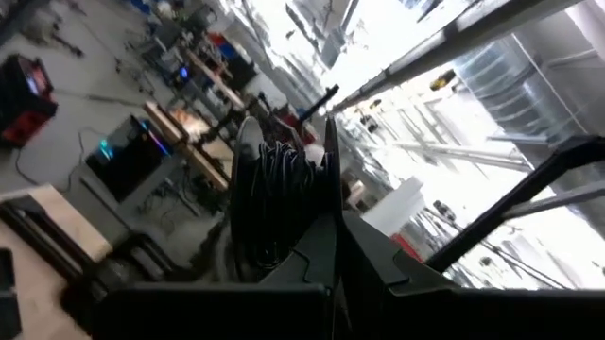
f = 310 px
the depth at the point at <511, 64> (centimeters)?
218.3 cm.
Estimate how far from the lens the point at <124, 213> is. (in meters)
2.232 m.
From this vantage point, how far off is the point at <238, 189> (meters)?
0.114 m.
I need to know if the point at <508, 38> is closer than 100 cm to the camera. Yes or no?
No.
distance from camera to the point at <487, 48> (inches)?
85.9 in.
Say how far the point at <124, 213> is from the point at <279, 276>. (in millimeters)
2554 mm.
